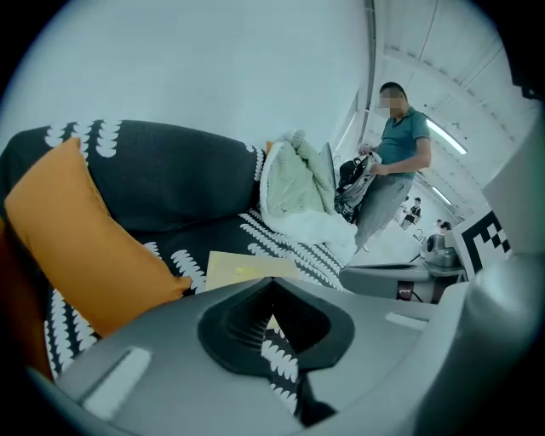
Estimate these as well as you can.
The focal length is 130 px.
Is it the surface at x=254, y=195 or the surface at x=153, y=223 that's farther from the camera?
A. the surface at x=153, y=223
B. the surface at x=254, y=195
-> B.
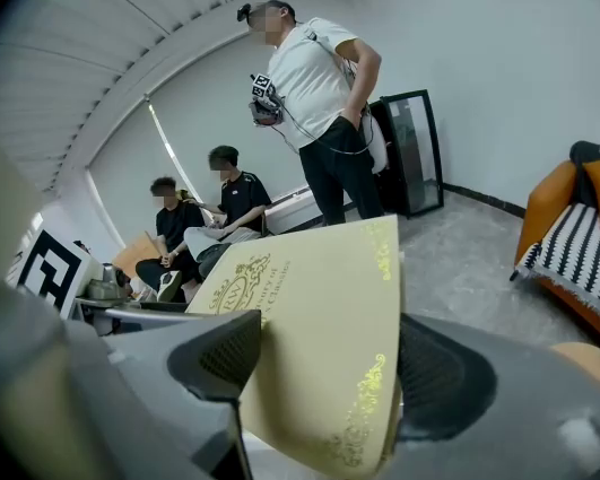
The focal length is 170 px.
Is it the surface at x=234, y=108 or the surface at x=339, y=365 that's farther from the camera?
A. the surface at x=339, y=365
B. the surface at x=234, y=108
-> B.
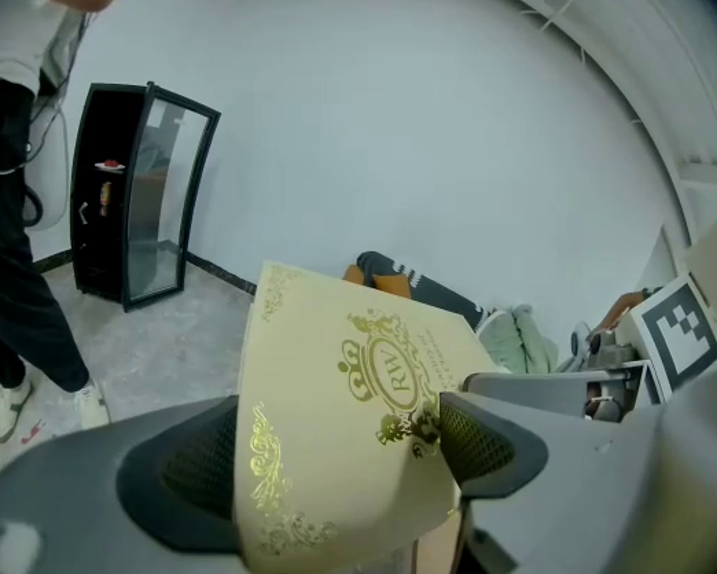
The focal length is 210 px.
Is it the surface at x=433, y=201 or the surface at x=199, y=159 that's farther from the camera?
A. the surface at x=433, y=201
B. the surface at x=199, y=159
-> A.
